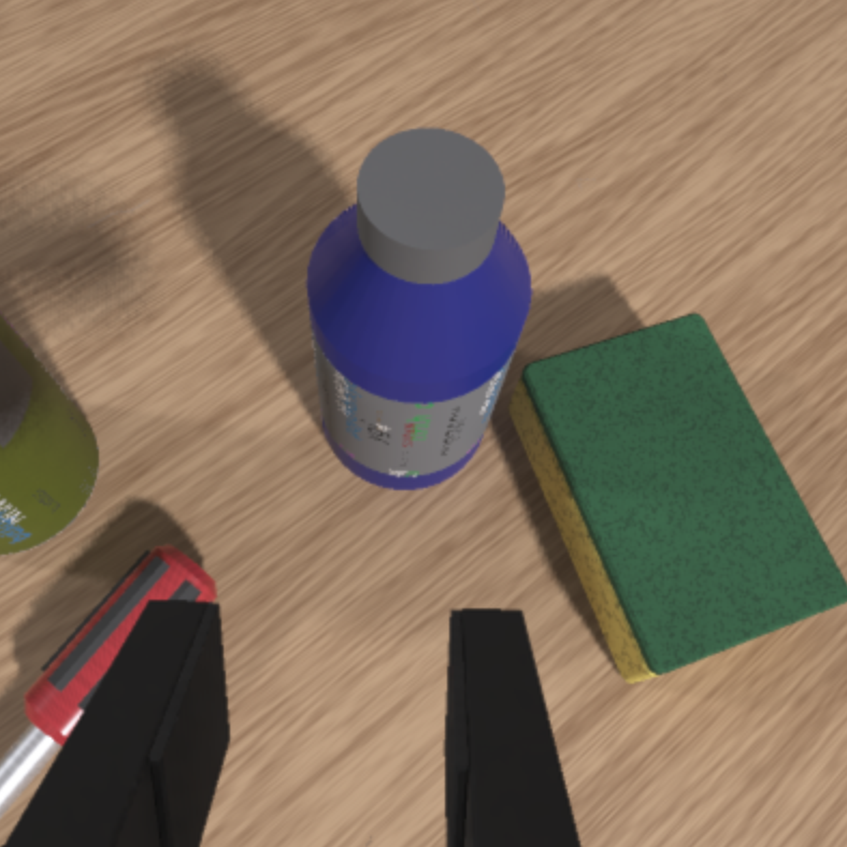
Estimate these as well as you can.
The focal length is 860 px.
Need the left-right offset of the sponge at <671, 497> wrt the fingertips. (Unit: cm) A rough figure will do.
Right by 8 cm
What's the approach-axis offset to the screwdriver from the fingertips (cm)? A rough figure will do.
8 cm
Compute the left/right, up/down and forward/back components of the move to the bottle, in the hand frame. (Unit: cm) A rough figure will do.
Right by 1 cm, up by 2 cm, forward by 9 cm
